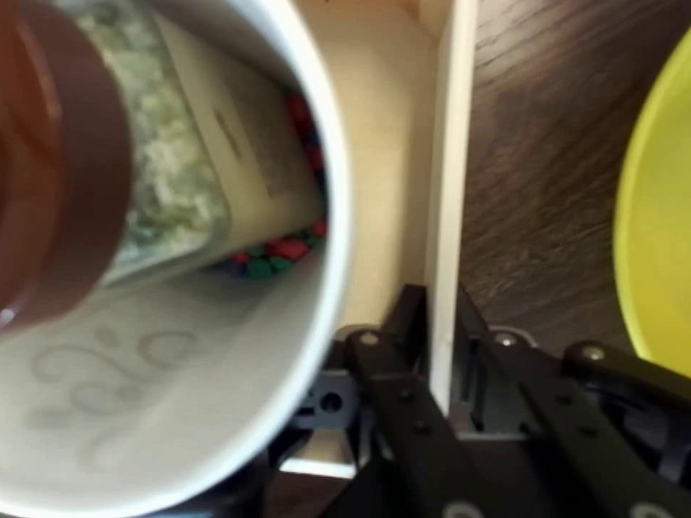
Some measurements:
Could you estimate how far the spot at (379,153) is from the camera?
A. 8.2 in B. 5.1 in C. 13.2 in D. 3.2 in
A
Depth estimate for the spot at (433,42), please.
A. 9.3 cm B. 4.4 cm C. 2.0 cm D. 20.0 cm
D
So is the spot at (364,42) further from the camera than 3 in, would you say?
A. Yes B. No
A
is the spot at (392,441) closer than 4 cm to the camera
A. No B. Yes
A
